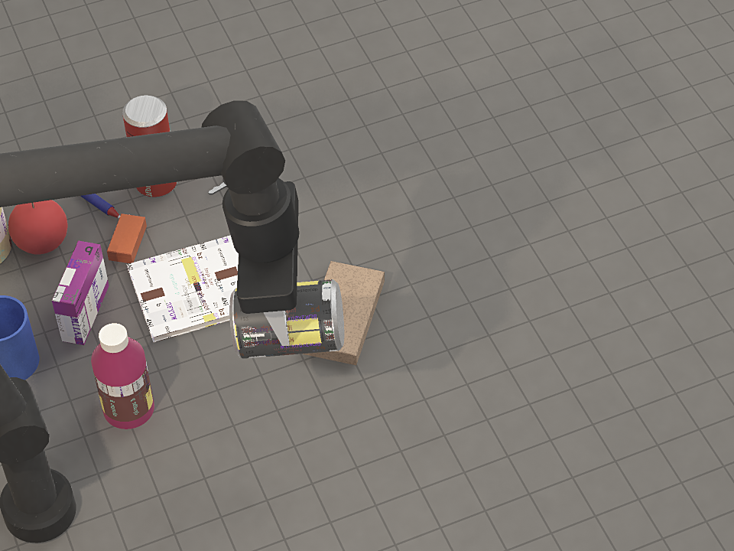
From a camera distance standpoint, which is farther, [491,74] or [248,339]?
[491,74]

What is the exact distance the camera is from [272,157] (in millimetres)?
1509

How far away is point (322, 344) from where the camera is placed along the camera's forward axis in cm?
170.5

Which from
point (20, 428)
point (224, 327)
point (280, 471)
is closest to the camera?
point (20, 428)

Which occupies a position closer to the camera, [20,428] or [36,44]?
[20,428]

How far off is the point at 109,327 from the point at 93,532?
0.220 meters

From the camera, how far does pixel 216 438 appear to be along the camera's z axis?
6.106ft

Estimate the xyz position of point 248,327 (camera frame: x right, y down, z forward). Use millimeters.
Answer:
(-120, 53, 1698)

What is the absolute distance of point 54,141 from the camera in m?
2.152

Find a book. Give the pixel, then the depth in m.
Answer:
[186, 288], 1.983 m

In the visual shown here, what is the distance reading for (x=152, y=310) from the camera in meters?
1.963

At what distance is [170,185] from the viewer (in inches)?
81.88

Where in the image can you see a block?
[126, 238]

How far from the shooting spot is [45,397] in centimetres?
189.9

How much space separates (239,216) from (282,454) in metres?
0.375

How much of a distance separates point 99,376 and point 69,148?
0.423 m

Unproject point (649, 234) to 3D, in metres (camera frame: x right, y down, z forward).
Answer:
(0.346, -0.050, 2.041)

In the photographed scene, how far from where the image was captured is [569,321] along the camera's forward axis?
1.959 meters

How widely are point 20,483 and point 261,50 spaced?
778mm
